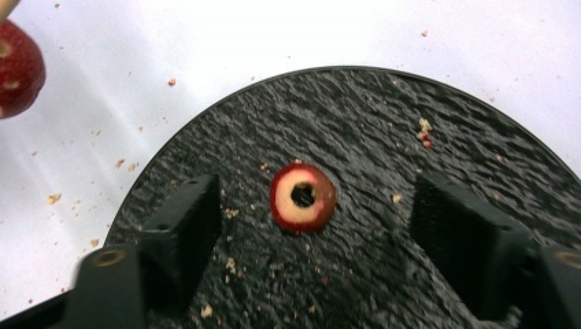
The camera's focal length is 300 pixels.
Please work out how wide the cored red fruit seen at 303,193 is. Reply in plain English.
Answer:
It measures about 26 millimeters.
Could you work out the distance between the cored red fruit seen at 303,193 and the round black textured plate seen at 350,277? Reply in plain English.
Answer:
They're about 43 millimeters apart.
